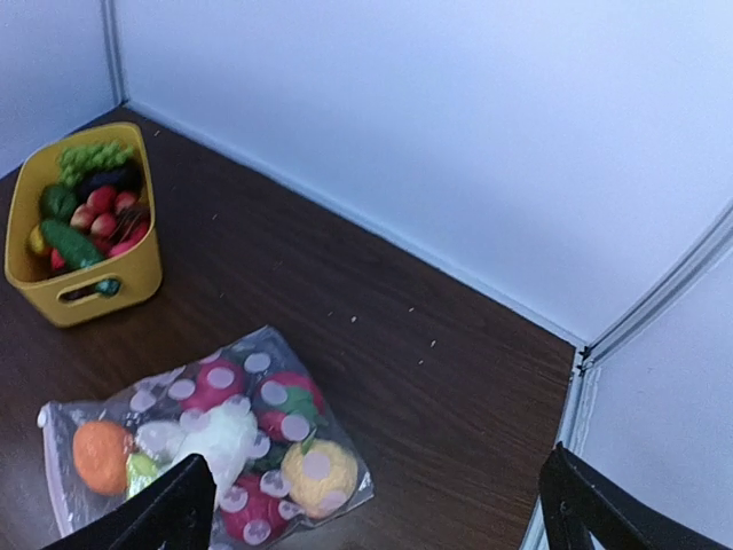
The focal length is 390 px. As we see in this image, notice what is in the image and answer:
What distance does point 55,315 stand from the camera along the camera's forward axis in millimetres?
370

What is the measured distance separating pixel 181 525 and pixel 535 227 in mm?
540

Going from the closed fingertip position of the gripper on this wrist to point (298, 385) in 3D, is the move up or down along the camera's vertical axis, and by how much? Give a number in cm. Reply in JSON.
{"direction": "down", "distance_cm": 5.6}

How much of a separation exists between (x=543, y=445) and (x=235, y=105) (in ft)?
2.450

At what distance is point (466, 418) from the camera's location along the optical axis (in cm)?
45.8

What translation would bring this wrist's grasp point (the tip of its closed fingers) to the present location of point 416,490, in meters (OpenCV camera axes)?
(0.048, 0.191, 0.297)

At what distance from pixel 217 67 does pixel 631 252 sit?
74.7 cm

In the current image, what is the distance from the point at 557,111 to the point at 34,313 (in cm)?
74.5

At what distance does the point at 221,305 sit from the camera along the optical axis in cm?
49.0

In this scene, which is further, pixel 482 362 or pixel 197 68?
pixel 197 68

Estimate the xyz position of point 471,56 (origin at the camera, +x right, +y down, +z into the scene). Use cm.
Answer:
(12.2, -26.5, 41.7)

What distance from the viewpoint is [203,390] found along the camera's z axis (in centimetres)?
33.3

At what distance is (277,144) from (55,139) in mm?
566

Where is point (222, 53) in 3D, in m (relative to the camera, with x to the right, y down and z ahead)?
(-0.265, -0.389, 0.580)

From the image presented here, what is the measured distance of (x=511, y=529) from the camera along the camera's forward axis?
1.215 ft

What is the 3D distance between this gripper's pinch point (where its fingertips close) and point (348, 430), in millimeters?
355

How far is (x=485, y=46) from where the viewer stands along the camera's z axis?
1.316 ft

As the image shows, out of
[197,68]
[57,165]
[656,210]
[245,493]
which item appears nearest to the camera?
[245,493]

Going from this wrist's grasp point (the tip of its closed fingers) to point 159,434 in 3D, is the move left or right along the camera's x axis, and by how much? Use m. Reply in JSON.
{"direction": "left", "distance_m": 0.197}

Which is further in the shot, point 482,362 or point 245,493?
point 482,362

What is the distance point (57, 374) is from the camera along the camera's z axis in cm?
36.7

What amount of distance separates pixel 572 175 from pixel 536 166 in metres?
0.049

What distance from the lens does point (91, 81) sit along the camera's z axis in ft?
2.209

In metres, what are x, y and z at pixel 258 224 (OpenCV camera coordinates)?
(-0.180, -0.077, 0.594)

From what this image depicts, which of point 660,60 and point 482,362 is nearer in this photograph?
point 660,60

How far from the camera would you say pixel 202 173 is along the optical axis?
2.115ft

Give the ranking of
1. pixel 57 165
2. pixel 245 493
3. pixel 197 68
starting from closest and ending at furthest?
pixel 245 493 < pixel 57 165 < pixel 197 68
